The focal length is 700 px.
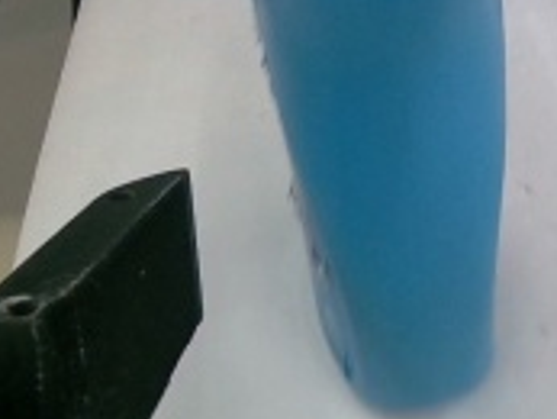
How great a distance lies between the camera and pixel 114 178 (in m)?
0.279

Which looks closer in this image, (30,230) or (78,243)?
(78,243)

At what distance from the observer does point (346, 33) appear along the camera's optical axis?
97 mm

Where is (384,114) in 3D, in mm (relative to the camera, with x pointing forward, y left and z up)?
(107, -17, 15)

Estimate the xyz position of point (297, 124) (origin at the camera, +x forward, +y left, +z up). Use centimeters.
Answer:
(11.7, -0.4, 1.4)

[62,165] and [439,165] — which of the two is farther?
[62,165]

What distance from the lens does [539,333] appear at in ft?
0.658

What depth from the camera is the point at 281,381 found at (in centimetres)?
20.9

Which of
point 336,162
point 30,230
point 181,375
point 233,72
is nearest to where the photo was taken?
point 336,162

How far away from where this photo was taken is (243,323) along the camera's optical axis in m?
0.225

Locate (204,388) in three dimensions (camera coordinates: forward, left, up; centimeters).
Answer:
(21.3, 2.0, -5.2)

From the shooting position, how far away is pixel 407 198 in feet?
0.399

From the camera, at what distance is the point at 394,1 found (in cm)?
9.1

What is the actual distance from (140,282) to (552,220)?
0.175 m

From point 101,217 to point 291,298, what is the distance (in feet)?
0.467

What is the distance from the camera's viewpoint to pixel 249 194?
10.20 inches

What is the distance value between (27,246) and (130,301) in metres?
0.193

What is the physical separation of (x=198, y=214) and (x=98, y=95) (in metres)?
0.089

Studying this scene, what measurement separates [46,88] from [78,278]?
1.399 meters

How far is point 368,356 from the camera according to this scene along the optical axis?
16.7cm

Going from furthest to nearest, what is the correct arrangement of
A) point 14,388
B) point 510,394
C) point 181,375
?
point 181,375
point 510,394
point 14,388

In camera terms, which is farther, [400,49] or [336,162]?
[336,162]
